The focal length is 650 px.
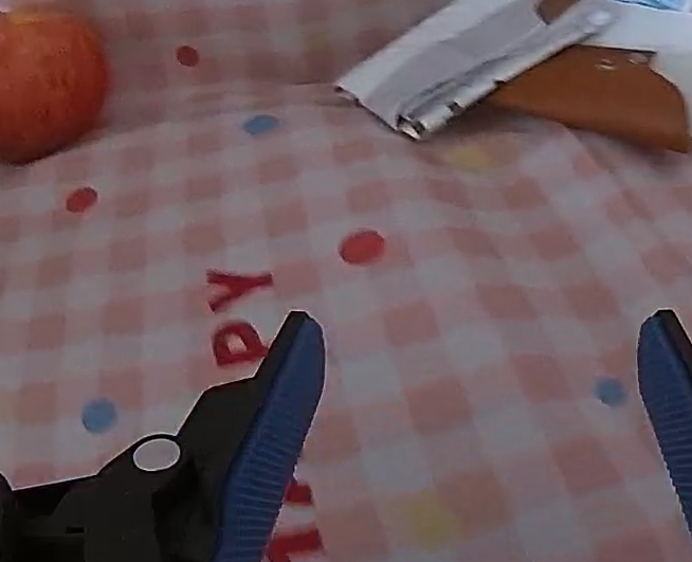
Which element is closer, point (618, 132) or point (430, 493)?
point (430, 493)

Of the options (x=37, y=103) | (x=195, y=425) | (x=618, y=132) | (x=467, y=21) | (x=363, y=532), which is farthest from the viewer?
(x=467, y=21)

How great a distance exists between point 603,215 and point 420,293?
3.02 inches

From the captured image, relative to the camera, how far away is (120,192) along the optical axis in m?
0.258

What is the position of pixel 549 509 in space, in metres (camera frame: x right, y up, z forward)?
(0.047, -0.058, 0.149)

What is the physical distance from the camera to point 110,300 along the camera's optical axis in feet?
0.718

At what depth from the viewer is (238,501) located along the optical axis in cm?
8.1

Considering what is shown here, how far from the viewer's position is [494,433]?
16.5cm

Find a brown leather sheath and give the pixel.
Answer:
(602, 96)

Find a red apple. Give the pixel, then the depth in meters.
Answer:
(26, 83), 0.254 meters

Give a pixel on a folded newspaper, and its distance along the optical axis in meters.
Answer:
(456, 68), 0.269 meters

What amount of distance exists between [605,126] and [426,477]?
0.158 meters

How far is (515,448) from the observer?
0.161m

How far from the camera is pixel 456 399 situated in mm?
174

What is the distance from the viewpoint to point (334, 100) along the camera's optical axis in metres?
0.295

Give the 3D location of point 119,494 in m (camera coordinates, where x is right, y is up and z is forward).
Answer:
(-0.029, -0.028, 0.076)

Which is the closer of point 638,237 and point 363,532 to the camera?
point 363,532

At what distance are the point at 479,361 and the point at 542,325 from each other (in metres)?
0.025

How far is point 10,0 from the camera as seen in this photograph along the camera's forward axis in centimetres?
27.6
